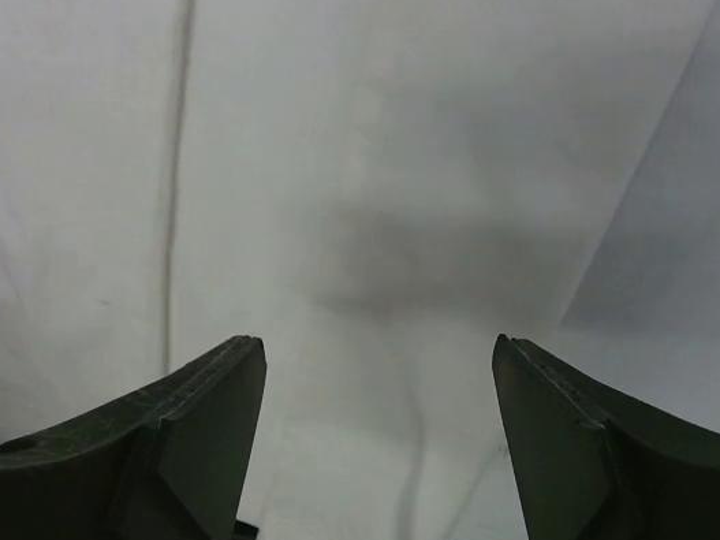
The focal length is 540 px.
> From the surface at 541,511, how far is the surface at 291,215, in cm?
12.5cm
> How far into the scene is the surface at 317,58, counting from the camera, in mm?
171mm
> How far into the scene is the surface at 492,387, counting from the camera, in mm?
204mm
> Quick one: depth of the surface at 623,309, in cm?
18.2cm
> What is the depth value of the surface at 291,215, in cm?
19.3cm
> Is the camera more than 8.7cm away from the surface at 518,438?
yes
